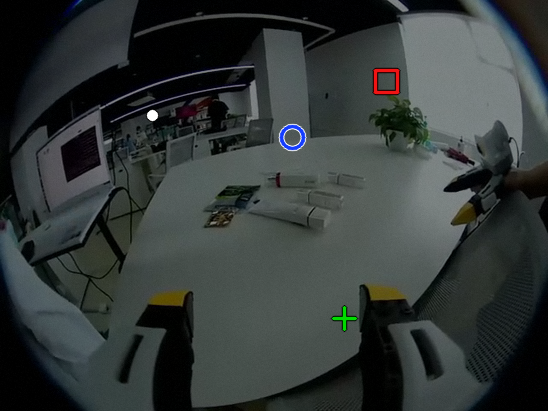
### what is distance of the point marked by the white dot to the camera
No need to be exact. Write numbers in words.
fourteen feet

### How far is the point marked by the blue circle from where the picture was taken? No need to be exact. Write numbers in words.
ten feet

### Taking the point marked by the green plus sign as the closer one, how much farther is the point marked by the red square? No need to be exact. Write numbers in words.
five feet

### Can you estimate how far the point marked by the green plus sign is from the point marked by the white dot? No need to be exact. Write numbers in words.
twenty-two feet

